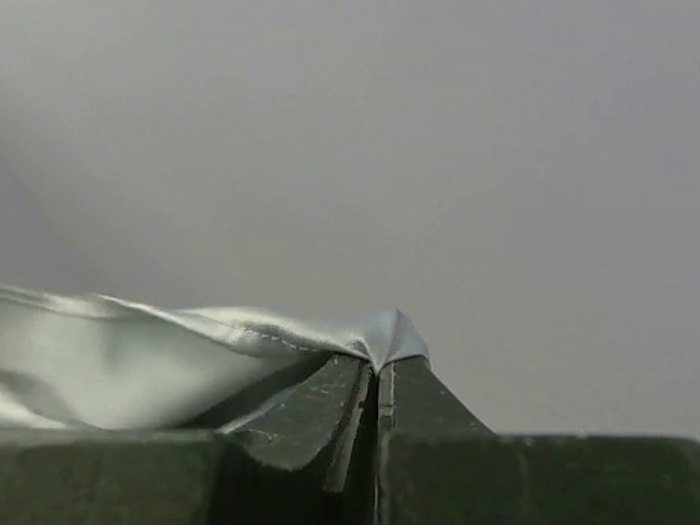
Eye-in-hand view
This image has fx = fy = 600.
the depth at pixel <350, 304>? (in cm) 77.7 cm.
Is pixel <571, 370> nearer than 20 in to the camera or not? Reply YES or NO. NO.
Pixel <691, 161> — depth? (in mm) 466 mm.
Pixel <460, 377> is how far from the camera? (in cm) 75.5 cm.
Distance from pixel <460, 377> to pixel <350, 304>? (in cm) 17.0 cm.
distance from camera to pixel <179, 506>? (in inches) 1.3 in.
